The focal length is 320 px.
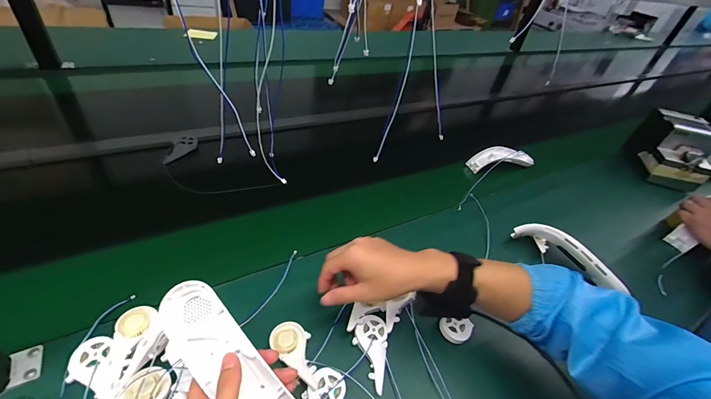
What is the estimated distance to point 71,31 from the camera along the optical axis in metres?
1.014

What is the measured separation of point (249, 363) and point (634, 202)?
1095 millimetres

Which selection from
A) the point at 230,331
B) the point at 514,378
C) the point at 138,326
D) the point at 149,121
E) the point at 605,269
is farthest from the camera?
the point at 149,121

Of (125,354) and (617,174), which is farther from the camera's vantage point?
(617,174)

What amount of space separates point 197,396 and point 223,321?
0.063 meters

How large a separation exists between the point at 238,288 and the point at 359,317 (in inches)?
6.88

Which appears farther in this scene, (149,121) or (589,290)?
(149,121)

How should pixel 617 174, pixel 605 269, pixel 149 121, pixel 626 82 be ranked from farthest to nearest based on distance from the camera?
1. pixel 626 82
2. pixel 149 121
3. pixel 617 174
4. pixel 605 269

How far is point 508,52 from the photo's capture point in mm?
1838

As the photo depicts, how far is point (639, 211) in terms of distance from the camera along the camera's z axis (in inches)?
36.27

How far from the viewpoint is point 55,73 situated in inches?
36.14

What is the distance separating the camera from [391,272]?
0.379 meters

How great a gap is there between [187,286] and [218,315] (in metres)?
0.043

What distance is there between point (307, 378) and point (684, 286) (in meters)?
0.745

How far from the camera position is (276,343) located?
40.9cm

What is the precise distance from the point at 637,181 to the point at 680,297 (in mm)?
386

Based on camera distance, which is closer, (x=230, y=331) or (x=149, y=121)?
(x=230, y=331)

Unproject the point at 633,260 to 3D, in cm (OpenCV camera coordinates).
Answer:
(62.6, 13.8, 72.4)

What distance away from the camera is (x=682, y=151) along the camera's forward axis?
2.771 feet

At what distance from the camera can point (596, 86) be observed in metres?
1.866

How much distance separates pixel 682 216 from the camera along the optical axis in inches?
26.77

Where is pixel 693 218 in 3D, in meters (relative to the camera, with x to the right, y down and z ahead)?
(0.694, 0.039, 0.659)

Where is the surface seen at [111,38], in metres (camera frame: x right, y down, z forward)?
(-0.809, -0.536, 1.066)
